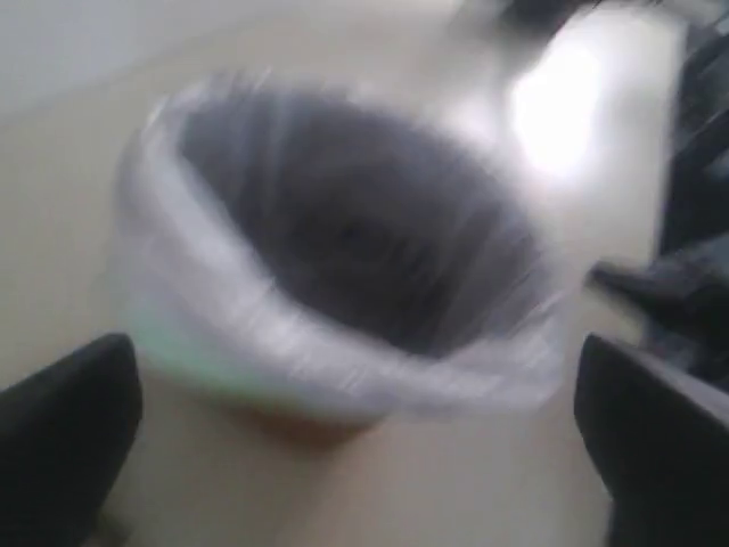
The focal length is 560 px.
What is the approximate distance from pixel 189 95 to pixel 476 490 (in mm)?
378

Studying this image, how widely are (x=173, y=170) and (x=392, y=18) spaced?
2.212ft

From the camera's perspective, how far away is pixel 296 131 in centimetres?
42.2

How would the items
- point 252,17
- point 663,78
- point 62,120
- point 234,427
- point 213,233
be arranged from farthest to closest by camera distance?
point 663,78 > point 252,17 > point 62,120 > point 234,427 > point 213,233

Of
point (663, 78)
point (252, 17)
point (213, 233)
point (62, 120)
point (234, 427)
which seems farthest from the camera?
point (663, 78)

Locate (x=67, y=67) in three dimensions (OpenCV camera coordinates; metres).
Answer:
(-0.289, -0.177, 0.556)

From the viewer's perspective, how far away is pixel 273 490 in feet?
1.390

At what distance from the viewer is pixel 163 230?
28.2 cm

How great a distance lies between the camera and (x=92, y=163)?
1.766ft

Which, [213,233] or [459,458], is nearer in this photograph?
[213,233]

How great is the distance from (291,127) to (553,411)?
358 millimetres

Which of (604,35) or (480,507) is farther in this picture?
(604,35)

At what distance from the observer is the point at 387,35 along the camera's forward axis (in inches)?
32.97

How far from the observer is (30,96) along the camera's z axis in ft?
1.775

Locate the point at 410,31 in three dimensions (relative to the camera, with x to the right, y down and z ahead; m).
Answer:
(0.074, -0.333, 0.866)

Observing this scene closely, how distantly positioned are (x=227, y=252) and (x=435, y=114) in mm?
543

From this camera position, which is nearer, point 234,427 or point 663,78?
point 234,427

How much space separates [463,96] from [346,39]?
18.4cm

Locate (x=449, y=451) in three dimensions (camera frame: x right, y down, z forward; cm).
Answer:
(7.4, 17.4, 48.1)

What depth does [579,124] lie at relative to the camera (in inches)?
33.87

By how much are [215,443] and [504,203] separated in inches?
11.02

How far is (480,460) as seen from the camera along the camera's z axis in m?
0.485

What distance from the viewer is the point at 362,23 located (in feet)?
2.738
